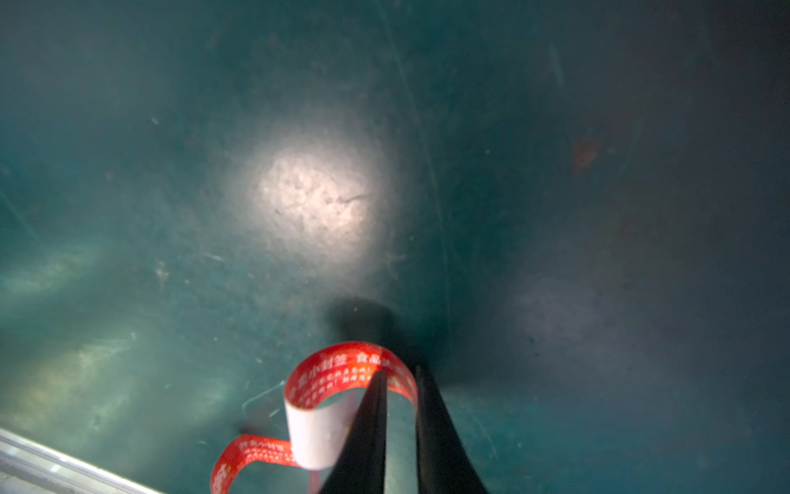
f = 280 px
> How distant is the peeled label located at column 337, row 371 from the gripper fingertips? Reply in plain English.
The gap from the gripper tips to the peeled label located at column 337, row 371 is around 2.4 cm.
